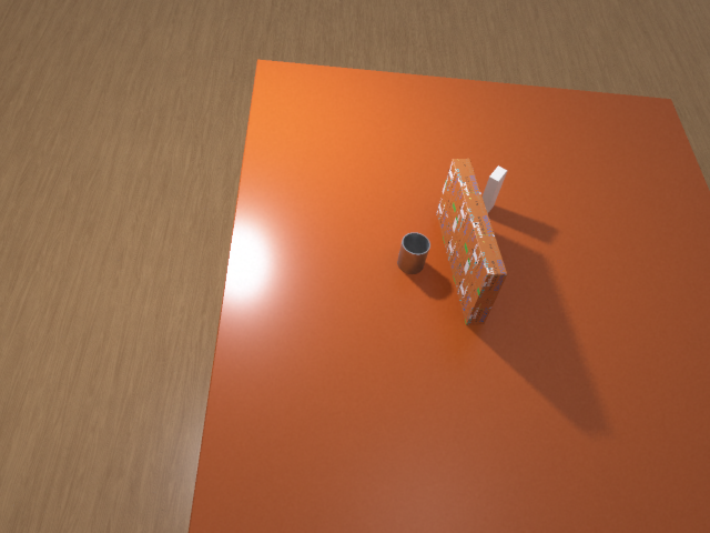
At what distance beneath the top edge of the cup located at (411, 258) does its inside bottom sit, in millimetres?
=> about 50mm
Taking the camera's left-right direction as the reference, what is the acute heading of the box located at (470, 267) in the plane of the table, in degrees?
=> about 82°
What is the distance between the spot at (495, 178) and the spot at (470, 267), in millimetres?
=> about 197mm
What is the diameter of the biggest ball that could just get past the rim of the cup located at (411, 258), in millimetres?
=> about 43mm
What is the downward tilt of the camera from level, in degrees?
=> about 52°
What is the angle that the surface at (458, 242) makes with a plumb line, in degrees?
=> about 0°
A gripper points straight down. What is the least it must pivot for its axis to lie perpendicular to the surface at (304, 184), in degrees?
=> about 0°
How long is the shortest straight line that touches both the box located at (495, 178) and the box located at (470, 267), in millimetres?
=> about 45mm
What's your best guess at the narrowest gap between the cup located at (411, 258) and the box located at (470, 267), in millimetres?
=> about 44mm
